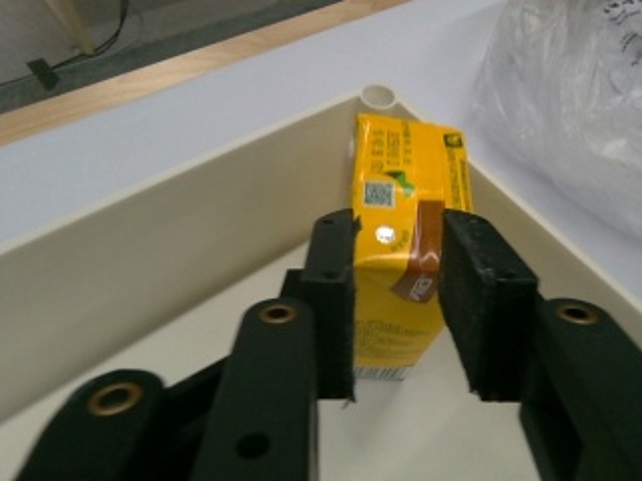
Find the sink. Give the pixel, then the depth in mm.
I can't find the sink in this picture.
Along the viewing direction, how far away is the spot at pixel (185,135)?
300 mm
